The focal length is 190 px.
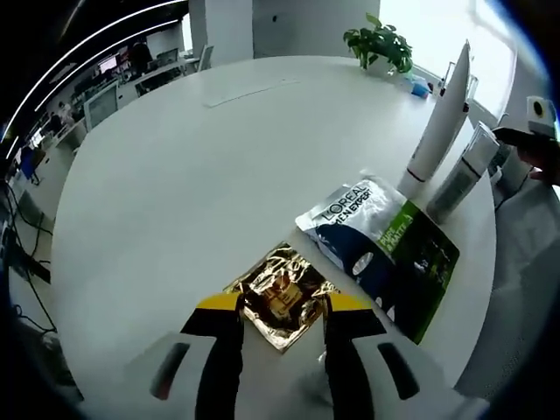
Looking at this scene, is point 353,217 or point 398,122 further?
point 398,122

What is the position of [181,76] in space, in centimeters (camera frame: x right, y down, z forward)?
(-136.9, -178.9, 171.8)

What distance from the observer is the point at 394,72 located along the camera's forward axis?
65.4cm

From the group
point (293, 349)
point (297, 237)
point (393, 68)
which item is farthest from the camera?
point (393, 68)

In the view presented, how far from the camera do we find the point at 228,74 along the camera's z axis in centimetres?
52.1

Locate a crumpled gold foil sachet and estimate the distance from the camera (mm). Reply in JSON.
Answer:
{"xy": [280, 296], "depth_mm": 124}

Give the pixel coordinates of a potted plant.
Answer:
(382, 44)

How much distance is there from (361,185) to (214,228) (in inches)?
6.04

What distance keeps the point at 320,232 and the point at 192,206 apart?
12.9 cm

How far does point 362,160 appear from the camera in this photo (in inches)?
8.64

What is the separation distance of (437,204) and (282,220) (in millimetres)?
171

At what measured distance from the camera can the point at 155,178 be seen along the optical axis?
0.653 ft

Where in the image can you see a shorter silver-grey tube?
[462, 171]

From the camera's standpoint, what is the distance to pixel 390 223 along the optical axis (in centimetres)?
15.5

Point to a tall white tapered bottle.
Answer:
(439,122)

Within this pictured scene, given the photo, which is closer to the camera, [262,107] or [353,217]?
[353,217]

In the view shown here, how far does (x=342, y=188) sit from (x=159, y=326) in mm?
214

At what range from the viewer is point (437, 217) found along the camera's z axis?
15.6cm

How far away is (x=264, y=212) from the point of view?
170 millimetres

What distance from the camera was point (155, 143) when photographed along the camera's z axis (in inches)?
9.90

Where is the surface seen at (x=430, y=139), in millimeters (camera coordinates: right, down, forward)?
(137, -65, 122)

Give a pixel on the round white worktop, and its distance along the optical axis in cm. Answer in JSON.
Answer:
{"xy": [192, 175], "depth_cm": 20.0}
